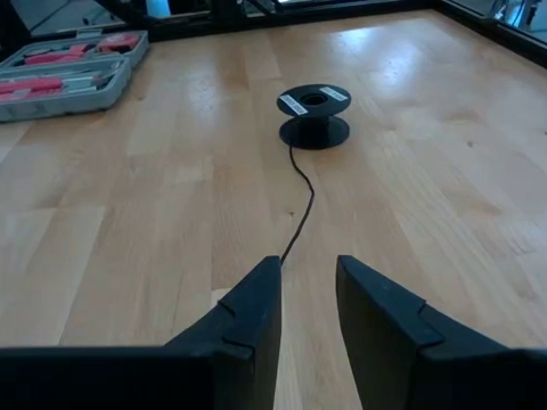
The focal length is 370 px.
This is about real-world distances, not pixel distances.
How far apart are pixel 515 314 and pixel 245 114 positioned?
308 mm

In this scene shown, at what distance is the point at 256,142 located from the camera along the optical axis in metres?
0.360

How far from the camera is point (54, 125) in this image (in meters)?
0.425

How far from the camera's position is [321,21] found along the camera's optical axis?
2.155ft

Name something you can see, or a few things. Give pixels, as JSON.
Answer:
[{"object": "long thin black cord", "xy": [312, 191]}]

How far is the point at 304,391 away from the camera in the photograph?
0.182 metres

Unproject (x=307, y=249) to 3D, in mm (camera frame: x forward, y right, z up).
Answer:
(252, 23, -31)

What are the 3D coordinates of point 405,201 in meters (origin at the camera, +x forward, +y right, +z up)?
(0.281, 0.100, 0.003)

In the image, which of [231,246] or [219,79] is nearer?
[231,246]

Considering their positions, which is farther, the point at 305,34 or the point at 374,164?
the point at 305,34

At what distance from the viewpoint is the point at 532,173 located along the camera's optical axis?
0.961 ft

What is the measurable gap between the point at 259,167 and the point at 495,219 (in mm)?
188

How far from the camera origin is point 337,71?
478 mm

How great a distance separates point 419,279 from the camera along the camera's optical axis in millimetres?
227

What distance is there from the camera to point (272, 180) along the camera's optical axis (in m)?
0.314

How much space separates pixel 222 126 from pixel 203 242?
16.7 cm

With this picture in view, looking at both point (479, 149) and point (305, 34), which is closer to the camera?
point (479, 149)

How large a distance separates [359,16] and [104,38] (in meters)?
0.438
